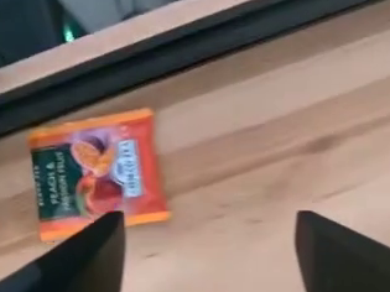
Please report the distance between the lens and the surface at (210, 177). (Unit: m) Approx. 0.227 metres
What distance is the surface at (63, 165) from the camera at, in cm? Approx. 23.1 centimetres
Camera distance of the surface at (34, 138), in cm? Approx. 23.4 centimetres
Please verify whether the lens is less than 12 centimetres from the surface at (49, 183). Nope
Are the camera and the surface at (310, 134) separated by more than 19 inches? Nope
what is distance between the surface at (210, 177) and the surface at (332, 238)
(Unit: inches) Approx. 5.6 inches
